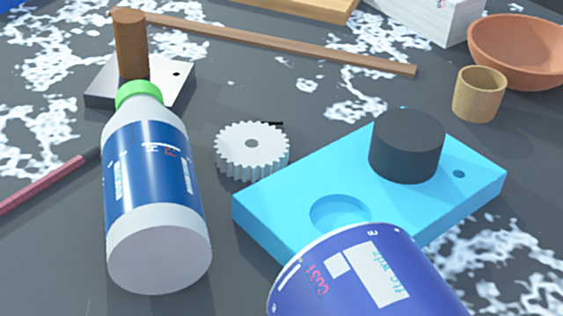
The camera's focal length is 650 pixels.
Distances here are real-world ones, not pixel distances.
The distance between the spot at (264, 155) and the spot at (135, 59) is 12.2 cm.
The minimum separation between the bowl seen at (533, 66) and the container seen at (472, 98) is 0.6 cm.
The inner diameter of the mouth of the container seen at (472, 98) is 3.0 cm.
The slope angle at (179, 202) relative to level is 29°.
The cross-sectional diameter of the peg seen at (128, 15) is 2.2 cm.
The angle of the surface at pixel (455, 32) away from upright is 0°.
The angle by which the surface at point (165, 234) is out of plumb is 0°.
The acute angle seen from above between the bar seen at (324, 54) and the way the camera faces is 75°.
